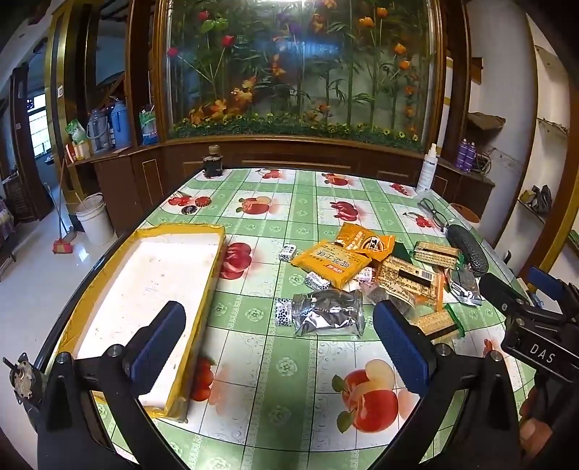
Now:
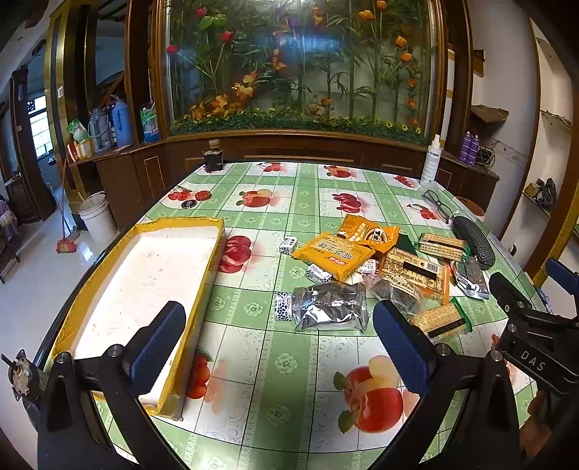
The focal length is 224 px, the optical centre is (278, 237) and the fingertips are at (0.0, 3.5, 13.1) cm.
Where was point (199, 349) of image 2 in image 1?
[202, 353]
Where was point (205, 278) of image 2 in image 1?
[208, 284]
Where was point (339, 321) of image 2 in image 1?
[337, 326]
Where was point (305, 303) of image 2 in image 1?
[305, 309]
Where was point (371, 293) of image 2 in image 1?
[367, 299]
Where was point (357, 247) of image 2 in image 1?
[354, 256]
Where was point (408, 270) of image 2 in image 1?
[403, 278]
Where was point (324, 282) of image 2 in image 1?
[322, 289]
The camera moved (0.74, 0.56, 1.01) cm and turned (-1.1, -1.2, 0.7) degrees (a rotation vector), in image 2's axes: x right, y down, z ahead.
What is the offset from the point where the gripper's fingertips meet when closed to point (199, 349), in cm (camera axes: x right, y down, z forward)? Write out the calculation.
Same point in image 1: (202, 353)
Lens distortion: too large to triangulate
Depth by eye ≈ 21.6 cm
Right of the camera ≈ -8.8 cm
Down from the camera ≈ 12.6 cm
Offset = (right, down, depth) − fingertips = (-8.8, 12.6, 21.6) − (0.0, 3.5, 13.1) = (-8.8, 9.1, 8.5) cm
Between the fingers? no
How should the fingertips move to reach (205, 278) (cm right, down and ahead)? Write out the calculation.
Same point in image 1: (208, 284)
Lens distortion: small
With the camera's turn undone = (208, 284) rotated by (1.1, 1.2, -0.7) degrees = (214, 280)
Disparity in x = 214 − 205 = 9 px, too small to triangulate
Depth by eye ≈ 24.6 cm
Right of the camera ≈ -8.4 cm
Down from the camera ≈ 4.8 cm
Offset = (right, down, depth) − fingertips = (-8.4, 4.8, 24.6) − (0.0, 3.5, 13.1) = (-8.4, 1.3, 11.5) cm
Between the fingers? no
